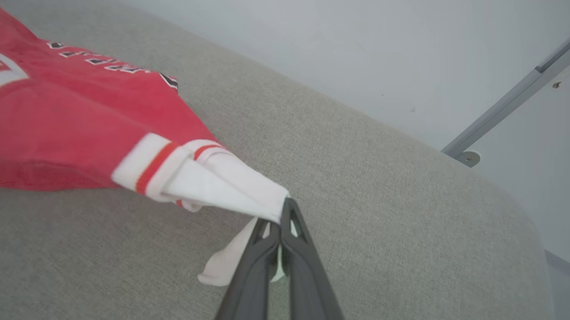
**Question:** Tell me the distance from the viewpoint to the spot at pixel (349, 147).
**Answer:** 30.5 cm

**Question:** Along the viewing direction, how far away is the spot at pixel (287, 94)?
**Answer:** 34.1 cm

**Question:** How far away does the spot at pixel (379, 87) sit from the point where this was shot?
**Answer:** 48.6 cm

